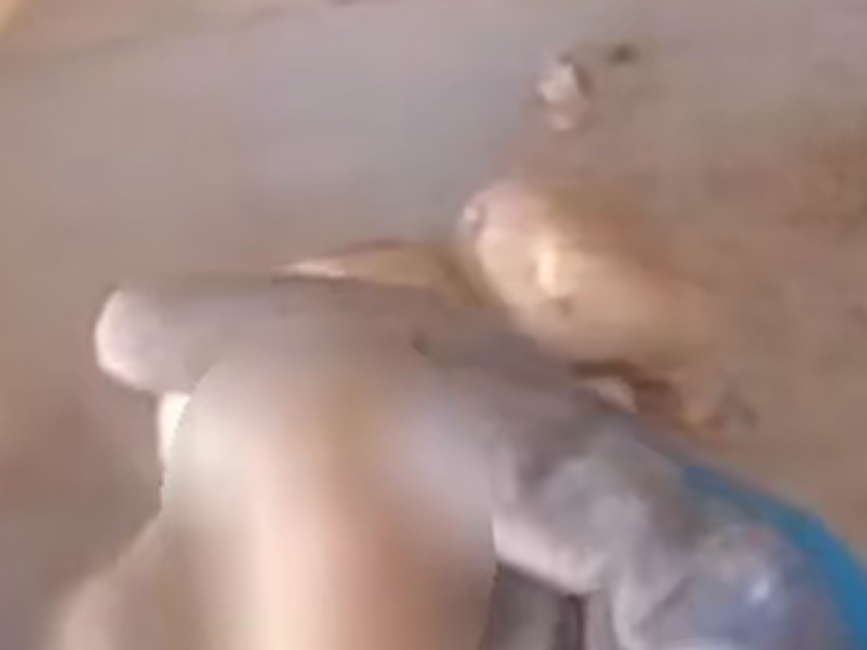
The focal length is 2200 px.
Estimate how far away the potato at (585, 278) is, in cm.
51.5
